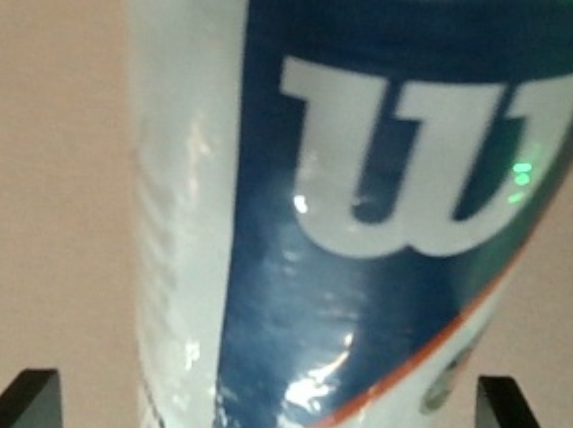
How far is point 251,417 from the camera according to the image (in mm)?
162

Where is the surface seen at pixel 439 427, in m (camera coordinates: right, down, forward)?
(0.053, 0.073, 0.270)

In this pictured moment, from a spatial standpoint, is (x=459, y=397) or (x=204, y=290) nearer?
(x=204, y=290)

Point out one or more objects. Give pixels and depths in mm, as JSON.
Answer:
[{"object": "can", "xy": [370, 129], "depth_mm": 117}]

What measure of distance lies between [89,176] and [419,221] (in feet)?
0.385

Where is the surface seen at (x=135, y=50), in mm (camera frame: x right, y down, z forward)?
(-30, -33, 151)

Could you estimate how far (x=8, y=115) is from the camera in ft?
0.686

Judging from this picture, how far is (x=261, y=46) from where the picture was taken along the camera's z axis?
0.370 ft

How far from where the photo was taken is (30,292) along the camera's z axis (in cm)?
27.4

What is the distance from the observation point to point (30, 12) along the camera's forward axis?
18.0 cm

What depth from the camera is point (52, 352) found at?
11.88 inches

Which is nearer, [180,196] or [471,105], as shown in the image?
[471,105]

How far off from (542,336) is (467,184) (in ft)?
0.347

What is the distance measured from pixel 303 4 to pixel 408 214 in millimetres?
43

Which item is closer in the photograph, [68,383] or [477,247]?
[477,247]

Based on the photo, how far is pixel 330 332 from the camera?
14.5 centimetres

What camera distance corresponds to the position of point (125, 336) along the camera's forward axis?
279mm
